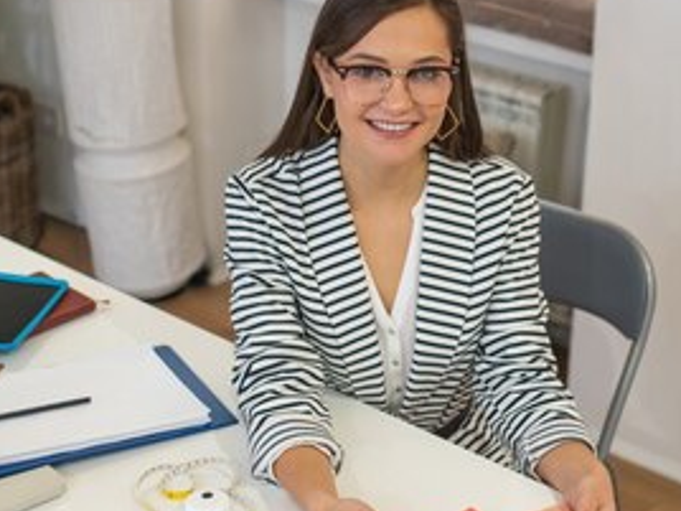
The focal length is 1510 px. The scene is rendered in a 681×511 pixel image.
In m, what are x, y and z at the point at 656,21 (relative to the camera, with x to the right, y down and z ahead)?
(0.53, -0.39, 2.54)

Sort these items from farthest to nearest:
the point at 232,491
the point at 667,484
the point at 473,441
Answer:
the point at 667,484, the point at 473,441, the point at 232,491

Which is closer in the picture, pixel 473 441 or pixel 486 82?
pixel 473 441

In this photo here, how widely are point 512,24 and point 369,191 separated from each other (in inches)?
47.6

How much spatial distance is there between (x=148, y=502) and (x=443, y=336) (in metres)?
0.44

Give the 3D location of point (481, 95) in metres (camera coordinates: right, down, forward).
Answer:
(0.29, -0.33, 3.06)

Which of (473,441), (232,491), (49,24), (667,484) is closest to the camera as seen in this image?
(232,491)

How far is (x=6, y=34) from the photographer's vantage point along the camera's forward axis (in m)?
3.84

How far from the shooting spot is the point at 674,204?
2634mm

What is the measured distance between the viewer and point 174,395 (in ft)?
5.89

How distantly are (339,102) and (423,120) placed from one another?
0.10m

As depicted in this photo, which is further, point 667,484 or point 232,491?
point 667,484

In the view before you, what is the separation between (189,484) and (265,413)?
119mm

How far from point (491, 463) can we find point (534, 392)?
0.55 feet

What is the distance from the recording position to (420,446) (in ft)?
5.61

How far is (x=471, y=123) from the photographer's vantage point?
187 cm

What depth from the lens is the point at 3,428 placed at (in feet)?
5.67

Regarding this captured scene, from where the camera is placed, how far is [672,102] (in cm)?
257

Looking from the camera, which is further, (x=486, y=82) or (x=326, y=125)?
(x=486, y=82)

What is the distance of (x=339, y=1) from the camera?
1.74m

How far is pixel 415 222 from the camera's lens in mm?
1834

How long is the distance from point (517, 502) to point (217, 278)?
209cm

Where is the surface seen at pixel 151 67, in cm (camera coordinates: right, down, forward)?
(-41, -40, 324)
